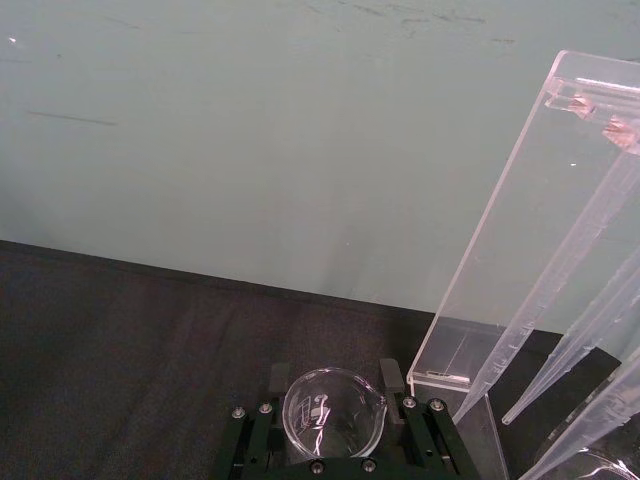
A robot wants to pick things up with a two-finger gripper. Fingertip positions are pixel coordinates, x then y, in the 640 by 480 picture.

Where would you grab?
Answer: [[530, 347], [589, 388]]

